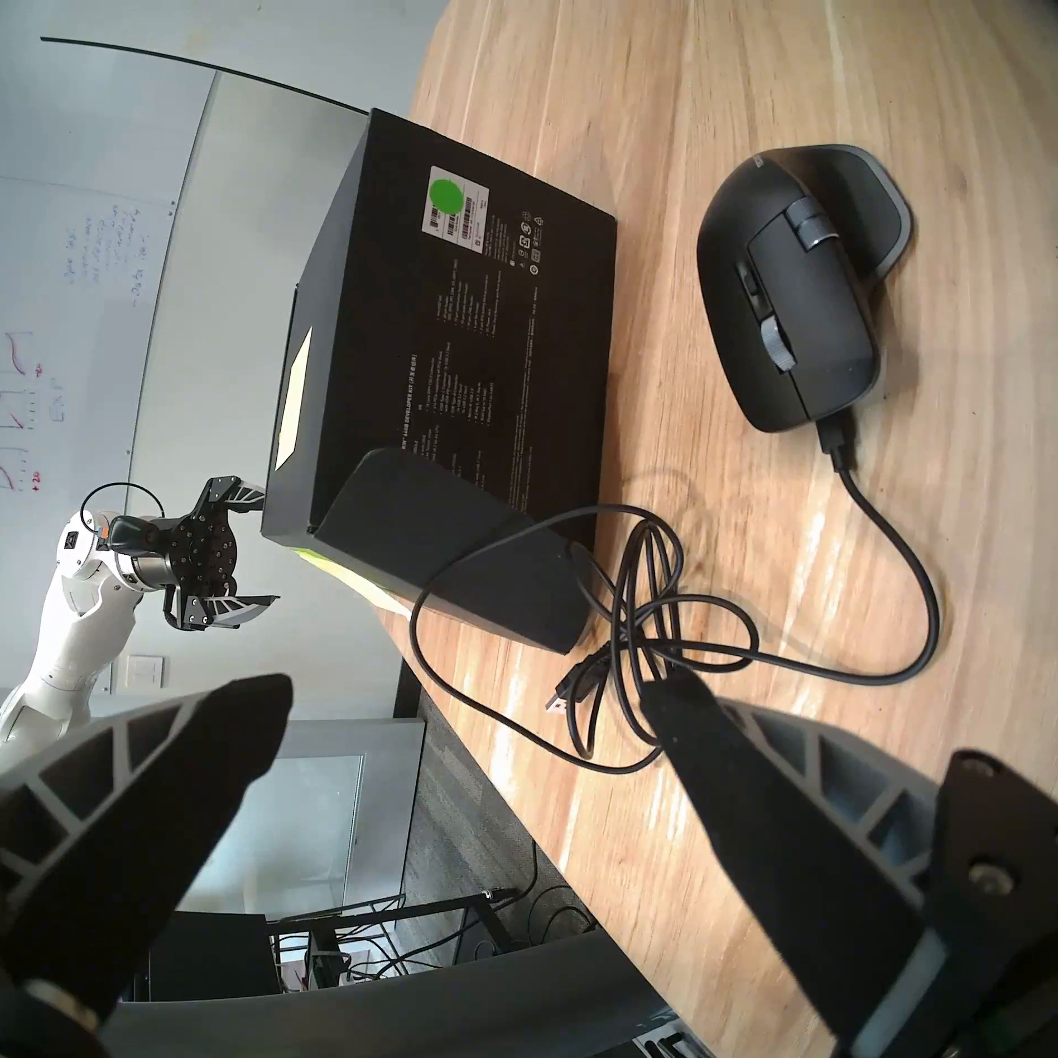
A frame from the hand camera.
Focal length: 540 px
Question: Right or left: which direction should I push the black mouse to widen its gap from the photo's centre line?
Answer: Right.

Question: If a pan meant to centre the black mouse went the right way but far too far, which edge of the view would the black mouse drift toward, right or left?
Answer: Left.

